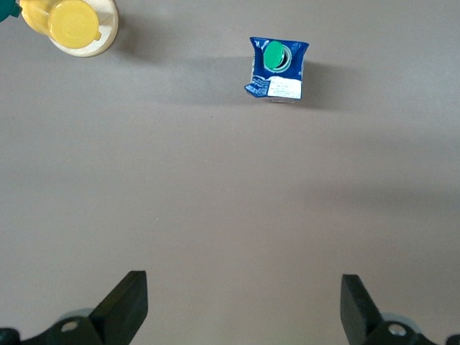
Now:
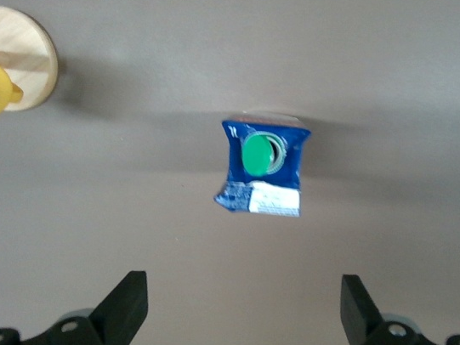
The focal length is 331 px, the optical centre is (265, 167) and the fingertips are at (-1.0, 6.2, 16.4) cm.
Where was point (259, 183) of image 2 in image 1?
[275, 78]
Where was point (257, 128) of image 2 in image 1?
[273, 41]
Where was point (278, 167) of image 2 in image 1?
[287, 66]
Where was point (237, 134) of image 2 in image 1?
[260, 45]
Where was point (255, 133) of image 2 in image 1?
[272, 42]
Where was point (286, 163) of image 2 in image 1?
[292, 65]
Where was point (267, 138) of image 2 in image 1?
[280, 44]
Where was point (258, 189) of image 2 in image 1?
[273, 82]
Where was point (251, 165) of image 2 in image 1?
[269, 63]
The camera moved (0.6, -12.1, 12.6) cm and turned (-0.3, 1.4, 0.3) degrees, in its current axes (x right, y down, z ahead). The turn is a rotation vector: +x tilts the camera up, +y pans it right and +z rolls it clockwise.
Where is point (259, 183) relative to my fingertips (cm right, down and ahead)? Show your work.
Same point in image 1: (275, 78)
Lens distortion: small
Without the rotation = (275, 78) rotated by (0.3, -1.4, -0.3) degrees = (266, 76)
Parallax in y = 76 - 183 = -107 px
Pixels from centre = 76 - 167 = -91 px
Depth = (focal length × move down - pixels from centre × move ahead) / parallax = (331 × (-12.1) - (-91) × 12.6) / (-107) = (-4005.1 - (-1146.6)) / (-107) = -2858.5 / (-107) = 26.7 cm
Right of the camera = (x - centre x) × depth / focal length = (259 - 265) × 26.7 / 331 = -0.5 cm
Down from the camera = (y - centre y) × depth / focal length = (183 - 167) × 26.7 / 331 = 1.3 cm
Offset = (right, down, depth) - fingertips = (-0.5, 1.3, 26.7) - (-1.0, 6.2, 16.4) = (0.5, -4.9, 10.3) cm
Between the fingers? no
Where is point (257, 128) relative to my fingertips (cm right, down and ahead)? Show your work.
Same point in image 1: (273, 41)
Lens distortion: small
Without the rotation = (273, 41) rotated by (0.3, -1.4, -0.3) degrees = (264, 39)
Parallax in y = 39 - 128 = -89 px
Pixels from centre = 39 - 167 = -128 px
Depth = (focal length × move down - pixels from centre × move ahead) / parallax = (331 × (-12.1) - (-128) × 12.6) / (-89) = (-4005.1 - (-1612.8)) / (-89) = -2392.3 / (-89) = 26.9 cm
Right of the camera = (x - centre x) × depth / focal length = (257 - 265) × 26.9 / 331 = -0.7 cm
Down from the camera = (y - centre y) × depth / focal length = (128 - 167) × 26.9 / 331 = -3.2 cm
Offset = (right, down, depth) - fingertips = (-0.7, -3.2, 26.9) - (-1.0, 6.2, 16.4) = (0.3, -9.4, 10.5) cm
Between the fingers? no
